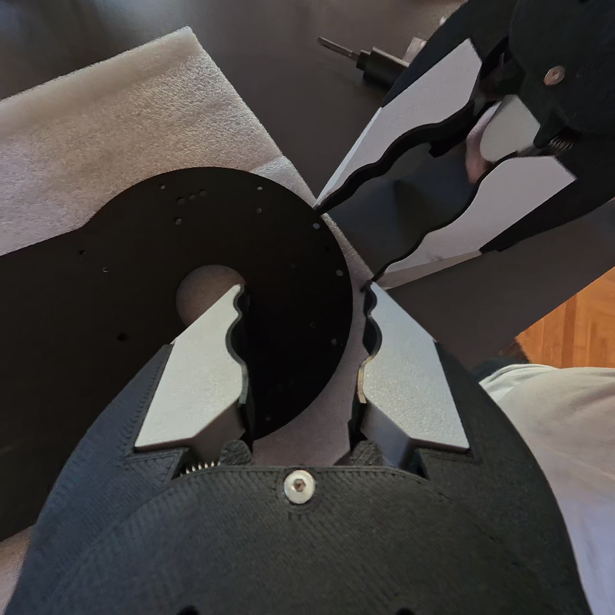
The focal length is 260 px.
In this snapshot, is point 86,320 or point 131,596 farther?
point 86,320

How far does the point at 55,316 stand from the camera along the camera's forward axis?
5.25 inches

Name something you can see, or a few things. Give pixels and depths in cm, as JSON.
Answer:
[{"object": "white foam sheet", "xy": [116, 116], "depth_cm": 15.8}, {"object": "dark bench", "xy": [299, 83], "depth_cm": 18.2}, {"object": "black plate", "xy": [150, 266], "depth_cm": 14.3}]

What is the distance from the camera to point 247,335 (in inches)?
5.67

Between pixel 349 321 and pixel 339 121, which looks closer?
pixel 349 321

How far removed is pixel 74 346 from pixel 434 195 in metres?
0.238

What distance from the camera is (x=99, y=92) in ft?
0.521

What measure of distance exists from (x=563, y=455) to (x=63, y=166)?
0.387m

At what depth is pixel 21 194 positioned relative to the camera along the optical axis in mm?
143

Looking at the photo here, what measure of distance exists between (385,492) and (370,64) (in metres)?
0.245

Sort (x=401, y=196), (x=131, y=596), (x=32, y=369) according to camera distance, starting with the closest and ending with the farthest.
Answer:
(x=131, y=596) → (x=32, y=369) → (x=401, y=196)

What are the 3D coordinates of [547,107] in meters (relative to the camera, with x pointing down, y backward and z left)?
(-0.082, -0.106, -0.098)

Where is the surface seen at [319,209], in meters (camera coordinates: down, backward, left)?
(-0.061, -0.159, -0.007)

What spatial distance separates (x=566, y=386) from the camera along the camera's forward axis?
23.4 centimetres

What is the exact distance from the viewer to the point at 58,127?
152 mm

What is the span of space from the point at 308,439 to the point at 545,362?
176.3 cm

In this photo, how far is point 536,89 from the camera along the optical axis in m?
0.105

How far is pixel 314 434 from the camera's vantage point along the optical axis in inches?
5.78
